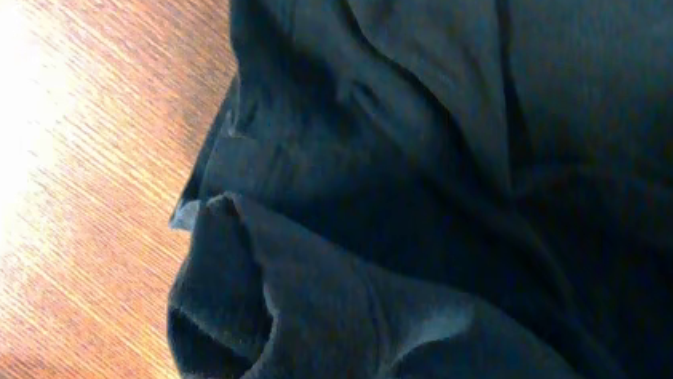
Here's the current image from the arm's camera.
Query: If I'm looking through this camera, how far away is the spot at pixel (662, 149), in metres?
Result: Looks like 0.201 metres.
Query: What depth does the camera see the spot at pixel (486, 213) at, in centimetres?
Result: Depth: 20.5 centimetres.
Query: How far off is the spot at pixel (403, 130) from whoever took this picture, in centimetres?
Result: Depth: 19.8 centimetres.
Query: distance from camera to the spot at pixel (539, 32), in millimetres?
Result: That's 193 millimetres.
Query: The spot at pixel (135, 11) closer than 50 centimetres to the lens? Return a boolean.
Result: true
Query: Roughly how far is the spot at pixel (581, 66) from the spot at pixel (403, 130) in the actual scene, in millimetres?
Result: Close to 70 millimetres.
